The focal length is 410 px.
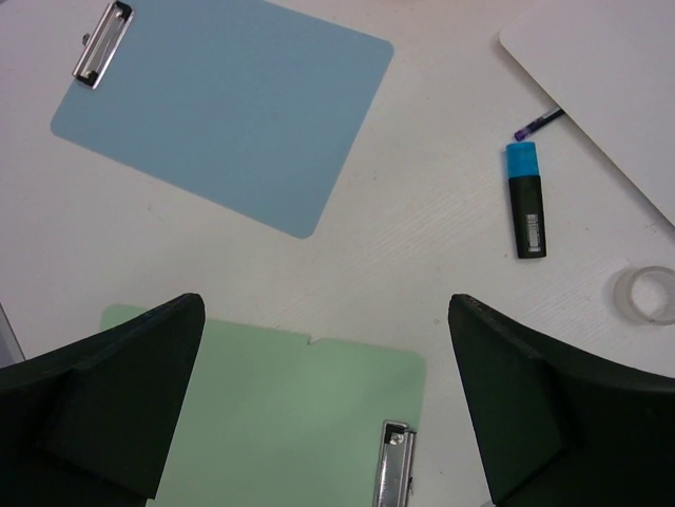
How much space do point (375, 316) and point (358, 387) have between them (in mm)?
64

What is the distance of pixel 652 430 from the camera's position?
53mm

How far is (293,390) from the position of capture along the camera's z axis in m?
0.368

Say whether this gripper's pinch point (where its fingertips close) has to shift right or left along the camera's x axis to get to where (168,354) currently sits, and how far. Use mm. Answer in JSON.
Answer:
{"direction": "left", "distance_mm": 45}

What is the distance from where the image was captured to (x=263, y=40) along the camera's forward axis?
42.3 centimetres

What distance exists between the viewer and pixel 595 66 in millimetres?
385

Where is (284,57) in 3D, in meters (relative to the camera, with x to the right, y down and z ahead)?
(-0.057, -0.205, 0.418)

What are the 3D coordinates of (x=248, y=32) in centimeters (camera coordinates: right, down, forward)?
(-9.6, -23.6, 42.6)

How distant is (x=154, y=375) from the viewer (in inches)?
4.42

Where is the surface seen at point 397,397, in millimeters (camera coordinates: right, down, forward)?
(49, 121, 359)

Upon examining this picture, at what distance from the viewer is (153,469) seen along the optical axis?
0.112 meters

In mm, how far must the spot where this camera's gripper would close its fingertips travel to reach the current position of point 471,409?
60

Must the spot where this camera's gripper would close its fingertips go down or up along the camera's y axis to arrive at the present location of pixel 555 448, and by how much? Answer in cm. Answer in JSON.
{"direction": "down", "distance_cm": 1.9}

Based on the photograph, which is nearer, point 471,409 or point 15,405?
point 15,405

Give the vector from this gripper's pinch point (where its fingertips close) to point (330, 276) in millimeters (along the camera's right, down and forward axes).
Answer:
(-3, 0, 231)

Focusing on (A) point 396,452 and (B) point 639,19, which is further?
(B) point 639,19

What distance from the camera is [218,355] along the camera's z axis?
1.246 ft

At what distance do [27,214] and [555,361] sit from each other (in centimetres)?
50.2

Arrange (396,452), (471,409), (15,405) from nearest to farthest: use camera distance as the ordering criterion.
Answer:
(15,405), (471,409), (396,452)

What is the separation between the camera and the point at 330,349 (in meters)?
0.370

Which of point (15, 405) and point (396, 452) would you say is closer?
point (15, 405)

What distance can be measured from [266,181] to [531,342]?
0.340 meters

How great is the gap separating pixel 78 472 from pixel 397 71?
1.343 feet

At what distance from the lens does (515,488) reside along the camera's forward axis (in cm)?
9.5

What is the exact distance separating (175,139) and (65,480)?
0.392 meters

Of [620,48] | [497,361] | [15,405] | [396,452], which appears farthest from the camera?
[620,48]

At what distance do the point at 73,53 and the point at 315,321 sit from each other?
1.292 feet
